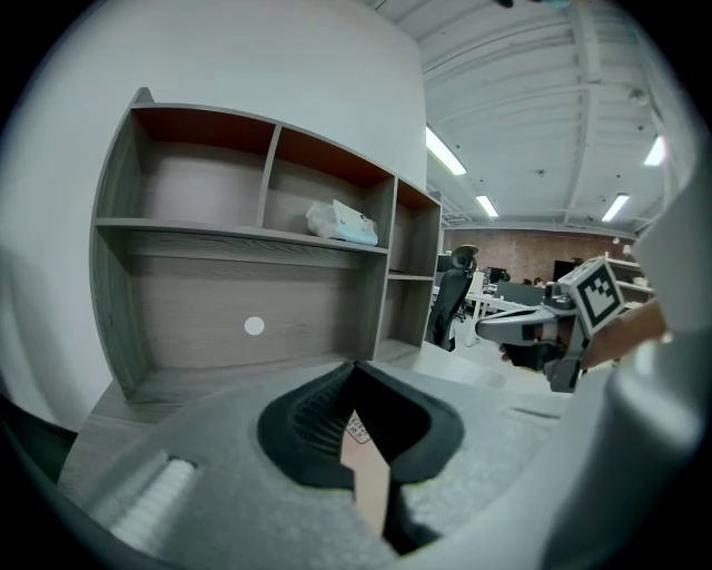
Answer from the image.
Question: which one closer to camera, the point at column 502, row 198 or the point at column 288, row 347?
Answer: The point at column 288, row 347

Question: the depth at the point at column 403, row 206?
Answer: 23.9 inches

Question: Estimate the camera's range to the point at column 235, row 350.
Answer: 14.3 inches

Question: Has the point at column 486, row 202 got more than 210 inches of space between it and the camera?
Answer: No

Question: Depth check: is the point at column 346, row 173 in front of the point at column 211, row 200 from the camera's point of view?
Answer: No

Question: How much distance lies between the point at column 211, row 200 and the point at column 502, row 198, point to point?
Answer: 187.5 inches

